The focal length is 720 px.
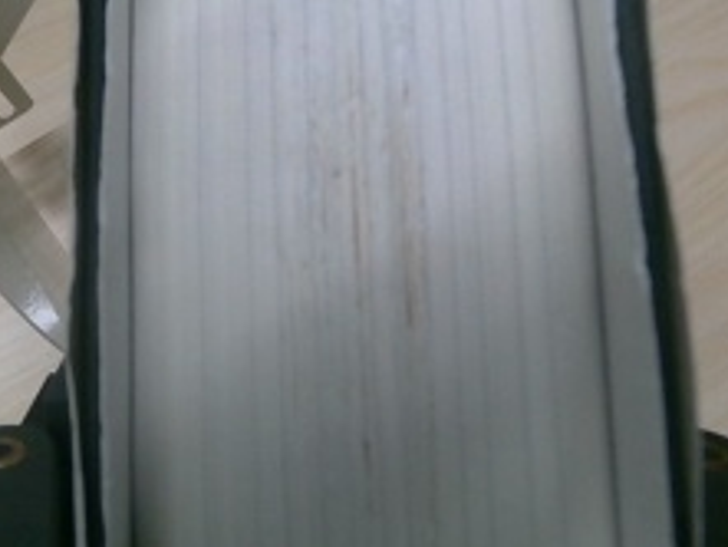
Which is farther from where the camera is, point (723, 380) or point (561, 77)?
point (723, 380)

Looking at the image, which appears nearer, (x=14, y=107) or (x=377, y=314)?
(x=377, y=314)

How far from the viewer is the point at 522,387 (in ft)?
0.21

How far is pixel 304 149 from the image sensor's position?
0.219 feet

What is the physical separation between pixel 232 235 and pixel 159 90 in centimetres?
1.6

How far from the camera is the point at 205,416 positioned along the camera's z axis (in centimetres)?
6.4

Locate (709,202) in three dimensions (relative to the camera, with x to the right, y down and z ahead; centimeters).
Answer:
(14.1, -2.9, 32.8)

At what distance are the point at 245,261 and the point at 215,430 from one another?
1.6 centimetres

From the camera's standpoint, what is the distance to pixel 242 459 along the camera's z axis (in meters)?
0.06

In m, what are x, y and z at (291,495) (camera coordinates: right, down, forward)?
(-0.007, 0.020, 0.064)

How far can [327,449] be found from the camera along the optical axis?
0.211 feet

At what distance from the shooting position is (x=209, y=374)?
64mm

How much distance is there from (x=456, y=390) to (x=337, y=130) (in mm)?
26

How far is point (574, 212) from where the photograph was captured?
67mm

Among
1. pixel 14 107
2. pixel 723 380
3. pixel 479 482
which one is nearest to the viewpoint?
pixel 479 482

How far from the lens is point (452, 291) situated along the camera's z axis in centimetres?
6.6

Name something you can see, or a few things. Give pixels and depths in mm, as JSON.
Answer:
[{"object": "white page block", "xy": [364, 252], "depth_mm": 66}]

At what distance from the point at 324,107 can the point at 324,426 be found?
0.096 feet
